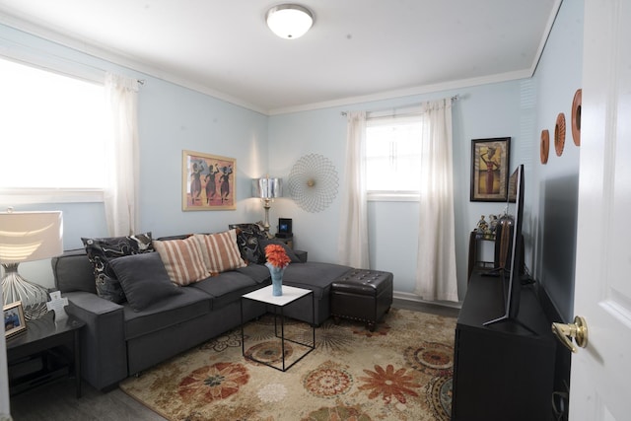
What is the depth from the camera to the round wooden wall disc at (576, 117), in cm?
164.4
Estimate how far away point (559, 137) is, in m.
2.043
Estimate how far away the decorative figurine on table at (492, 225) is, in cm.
343.8
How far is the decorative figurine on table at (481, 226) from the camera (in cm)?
345.5
